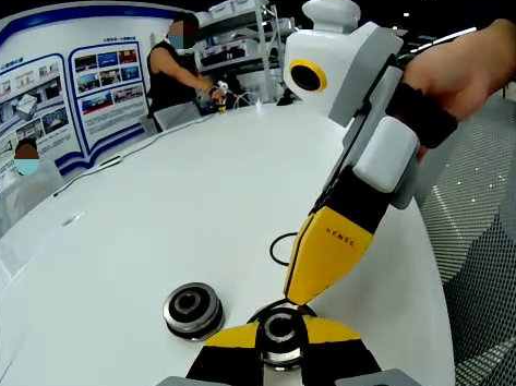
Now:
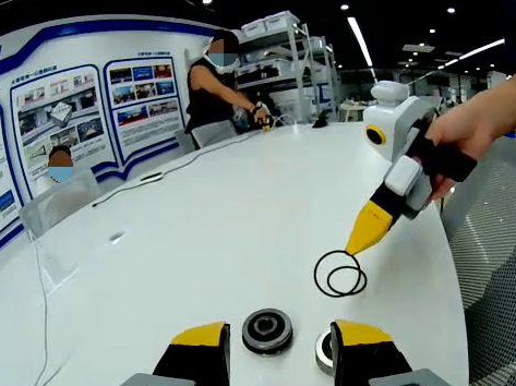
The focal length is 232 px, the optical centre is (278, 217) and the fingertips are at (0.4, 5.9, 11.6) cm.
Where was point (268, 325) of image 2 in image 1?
[190, 302]
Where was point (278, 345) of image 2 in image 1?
[202, 326]
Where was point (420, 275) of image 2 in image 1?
[393, 262]
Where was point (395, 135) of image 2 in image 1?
[348, 78]
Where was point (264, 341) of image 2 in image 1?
[185, 322]
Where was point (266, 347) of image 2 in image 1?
[189, 329]
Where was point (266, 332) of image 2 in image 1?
[188, 310]
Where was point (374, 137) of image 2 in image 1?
[307, 79]
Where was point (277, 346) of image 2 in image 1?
[201, 328]
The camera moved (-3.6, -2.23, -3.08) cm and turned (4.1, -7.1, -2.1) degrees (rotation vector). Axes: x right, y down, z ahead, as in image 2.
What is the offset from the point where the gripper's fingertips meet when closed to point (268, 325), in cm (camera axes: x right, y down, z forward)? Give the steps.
Match in image 1: (190, 302)
Lens distortion: too large to triangulate
Depth ≈ 18.0 cm
Right of the camera ≈ -0.9 cm
Down from the camera ≈ 9.1 cm
Offset = (right, down, depth) − fingertips = (-0.9, 9.1, 18.0) − (0.4, 5.9, 11.6) = (-1.3, 3.2, 6.4) cm
Would closing now pinch that exact spot? no
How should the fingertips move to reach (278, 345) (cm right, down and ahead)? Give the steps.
Match in image 1: (202, 326)
Lens distortion: too large to triangulate
Depth ≈ 16.4 cm
Right of the camera ≈ 0.0 cm
Down from the camera ≈ 10.1 cm
Offset = (right, down, depth) − fingertips = (0.0, 10.1, 16.4) − (0.4, 5.9, 11.6) = (-0.4, 4.2, 4.8) cm
Would closing now pinch that exact spot? no
